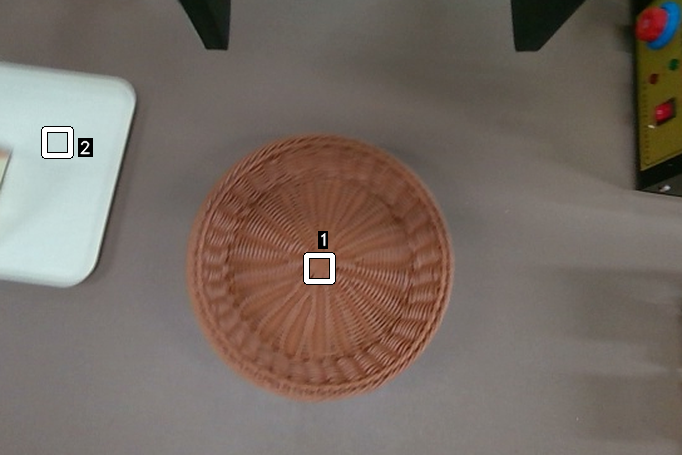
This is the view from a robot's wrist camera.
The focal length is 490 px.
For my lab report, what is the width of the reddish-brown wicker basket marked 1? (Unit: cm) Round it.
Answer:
29 cm.
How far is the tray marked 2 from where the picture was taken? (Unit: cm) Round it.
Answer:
61 cm.
